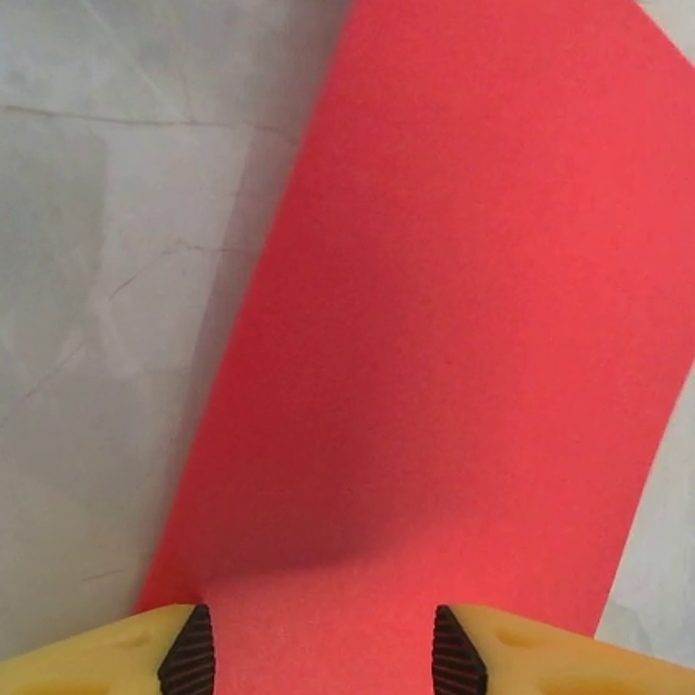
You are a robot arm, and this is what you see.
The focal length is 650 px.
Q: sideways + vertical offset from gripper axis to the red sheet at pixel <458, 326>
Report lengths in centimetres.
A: 2.2 right / 3.7 up
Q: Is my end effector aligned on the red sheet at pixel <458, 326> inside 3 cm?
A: No.
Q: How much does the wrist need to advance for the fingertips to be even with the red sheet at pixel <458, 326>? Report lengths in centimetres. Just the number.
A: 2.9
